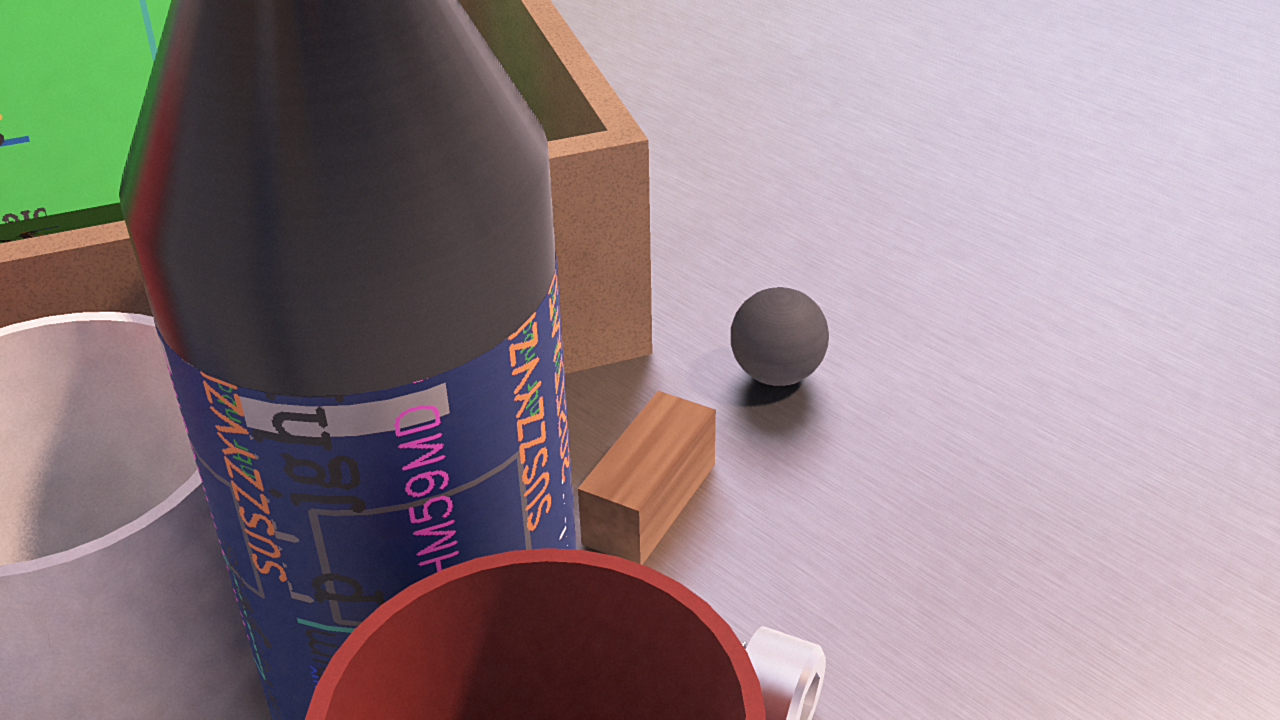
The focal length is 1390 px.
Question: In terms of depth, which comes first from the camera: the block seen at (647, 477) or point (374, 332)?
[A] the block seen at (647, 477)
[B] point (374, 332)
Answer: B

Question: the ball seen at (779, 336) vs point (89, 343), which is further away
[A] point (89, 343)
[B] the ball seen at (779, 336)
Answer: B

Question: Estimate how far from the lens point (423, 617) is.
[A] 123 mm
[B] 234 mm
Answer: B

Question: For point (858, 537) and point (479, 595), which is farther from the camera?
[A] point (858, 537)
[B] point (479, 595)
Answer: A

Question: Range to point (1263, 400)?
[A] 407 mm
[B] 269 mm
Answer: A

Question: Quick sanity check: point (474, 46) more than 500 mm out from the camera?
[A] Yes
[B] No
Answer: B

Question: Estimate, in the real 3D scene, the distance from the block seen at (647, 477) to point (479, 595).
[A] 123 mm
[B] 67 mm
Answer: A

